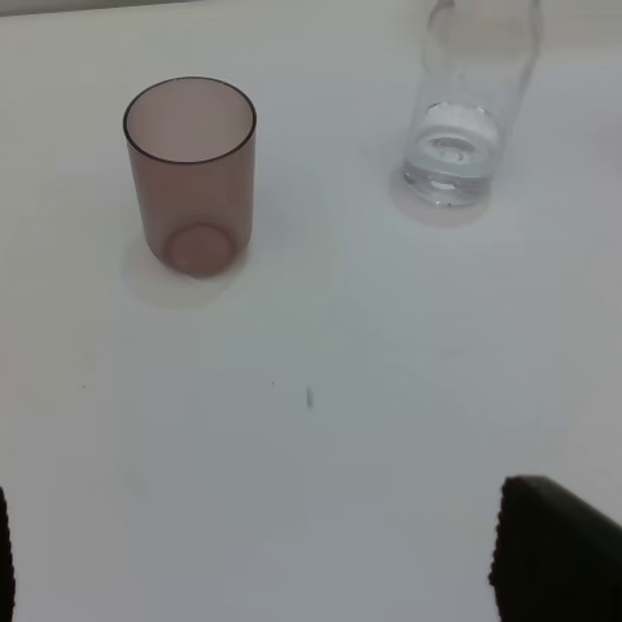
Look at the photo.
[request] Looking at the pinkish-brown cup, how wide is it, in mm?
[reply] 67 millimeters
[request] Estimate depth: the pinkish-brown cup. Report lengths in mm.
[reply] 407 millimeters
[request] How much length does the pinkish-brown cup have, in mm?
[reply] 112 millimeters
